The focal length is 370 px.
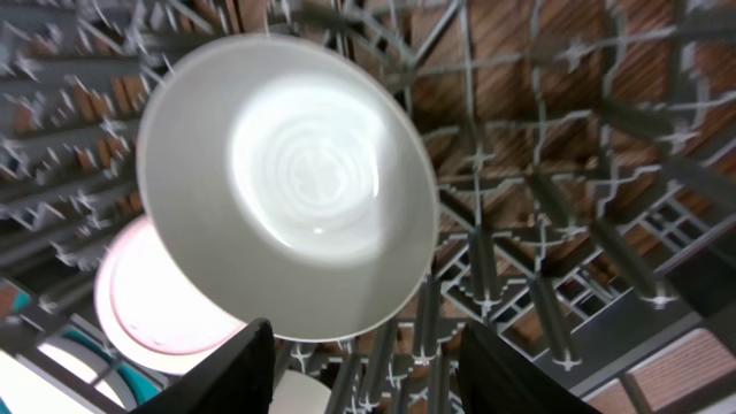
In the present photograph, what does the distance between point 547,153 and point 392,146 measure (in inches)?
3.65

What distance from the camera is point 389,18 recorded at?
0.211 metres

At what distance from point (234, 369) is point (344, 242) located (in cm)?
18.9

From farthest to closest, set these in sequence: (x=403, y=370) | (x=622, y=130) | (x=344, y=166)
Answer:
(x=403, y=370)
(x=344, y=166)
(x=622, y=130)

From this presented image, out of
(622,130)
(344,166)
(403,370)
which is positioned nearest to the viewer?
(622,130)

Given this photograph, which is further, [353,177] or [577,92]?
[353,177]

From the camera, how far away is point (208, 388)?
0.061 metres

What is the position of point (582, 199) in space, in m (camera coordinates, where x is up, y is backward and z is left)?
(0.004, -0.225, -0.132)

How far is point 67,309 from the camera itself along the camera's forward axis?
0.314m

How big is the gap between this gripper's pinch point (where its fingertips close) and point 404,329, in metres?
0.217

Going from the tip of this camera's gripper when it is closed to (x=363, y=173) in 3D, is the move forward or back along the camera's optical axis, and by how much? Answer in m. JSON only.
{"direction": "forward", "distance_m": 0.148}

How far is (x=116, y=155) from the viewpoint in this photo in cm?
29.6

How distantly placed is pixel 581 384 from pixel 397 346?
13.4 centimetres

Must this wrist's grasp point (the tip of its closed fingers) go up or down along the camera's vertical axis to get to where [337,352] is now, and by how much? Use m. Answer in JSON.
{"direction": "down", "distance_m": 0.095}

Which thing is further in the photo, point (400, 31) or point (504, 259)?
point (504, 259)

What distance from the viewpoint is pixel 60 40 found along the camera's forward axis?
0.873ft

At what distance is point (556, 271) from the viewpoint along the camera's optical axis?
0.246 m

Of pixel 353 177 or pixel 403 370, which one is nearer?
pixel 353 177

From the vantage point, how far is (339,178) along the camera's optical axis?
0.249 metres

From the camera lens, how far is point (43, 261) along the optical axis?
1.099 feet

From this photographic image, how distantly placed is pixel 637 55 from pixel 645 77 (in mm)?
12

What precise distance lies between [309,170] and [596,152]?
17.5 cm

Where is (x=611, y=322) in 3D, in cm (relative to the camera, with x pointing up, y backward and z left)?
(-7.3, -23.0, -15.3)

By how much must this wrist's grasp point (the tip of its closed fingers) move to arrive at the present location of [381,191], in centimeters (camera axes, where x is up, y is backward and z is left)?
(4.4, -14.8, -1.1)

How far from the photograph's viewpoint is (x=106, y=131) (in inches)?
11.33

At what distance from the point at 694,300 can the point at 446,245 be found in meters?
0.137

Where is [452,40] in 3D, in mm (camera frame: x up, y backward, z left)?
(92, -209, -49)
